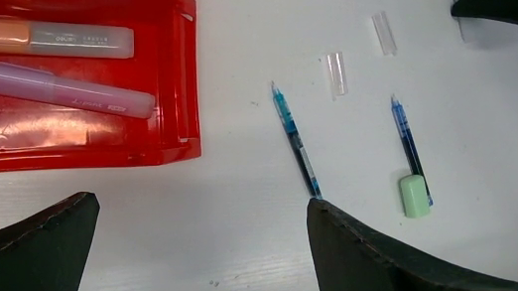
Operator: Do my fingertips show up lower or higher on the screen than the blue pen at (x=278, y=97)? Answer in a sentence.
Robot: The fingertips are lower in the photo.
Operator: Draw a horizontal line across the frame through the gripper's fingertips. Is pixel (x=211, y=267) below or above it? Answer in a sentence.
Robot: Pixel (x=211, y=267) appears below the gripper's fingertips in the frame.
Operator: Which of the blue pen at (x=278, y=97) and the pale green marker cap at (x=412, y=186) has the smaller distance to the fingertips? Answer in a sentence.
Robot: The jaws are nearer to one of the blue pen at (x=278, y=97) and the pale green marker cap at (x=412, y=186), namely the blue pen.
